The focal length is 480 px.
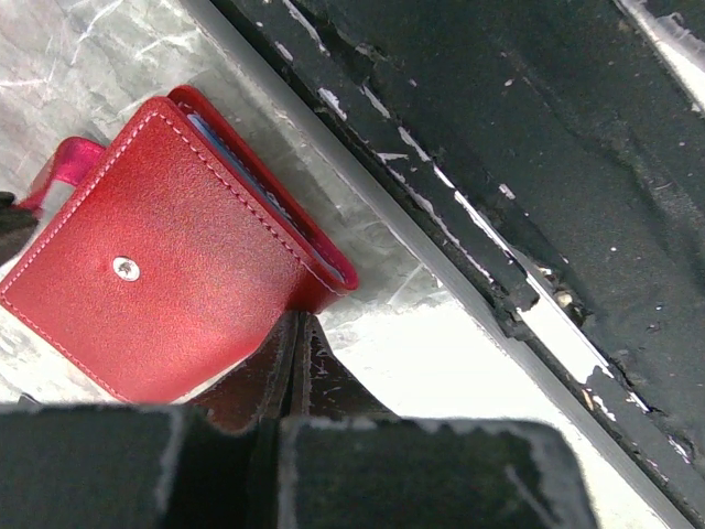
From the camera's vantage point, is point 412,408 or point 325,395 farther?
point 412,408

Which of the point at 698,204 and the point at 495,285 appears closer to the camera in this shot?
the point at 698,204

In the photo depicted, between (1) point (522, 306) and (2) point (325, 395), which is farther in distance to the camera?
(1) point (522, 306)

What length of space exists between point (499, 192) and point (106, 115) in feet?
0.40

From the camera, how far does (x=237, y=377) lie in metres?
0.09

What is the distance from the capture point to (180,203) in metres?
0.13

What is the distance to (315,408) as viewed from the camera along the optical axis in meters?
0.08

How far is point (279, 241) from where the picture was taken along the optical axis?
13.2cm

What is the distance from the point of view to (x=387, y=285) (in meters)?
0.15

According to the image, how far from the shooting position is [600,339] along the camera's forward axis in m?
0.14

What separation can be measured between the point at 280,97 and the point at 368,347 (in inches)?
3.30

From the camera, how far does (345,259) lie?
144mm

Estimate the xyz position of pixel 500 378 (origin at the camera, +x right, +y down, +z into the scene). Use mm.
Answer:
(47, 36, 153)

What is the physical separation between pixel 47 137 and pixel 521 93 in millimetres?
150

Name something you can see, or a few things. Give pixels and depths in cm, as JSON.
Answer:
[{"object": "black mounting rail", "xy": [517, 165], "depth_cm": 12.1}]

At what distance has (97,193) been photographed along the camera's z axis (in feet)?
0.43

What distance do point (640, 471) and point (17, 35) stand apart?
0.787 ft

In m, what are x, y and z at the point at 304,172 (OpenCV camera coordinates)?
(-0.014, -0.027, 0.138)
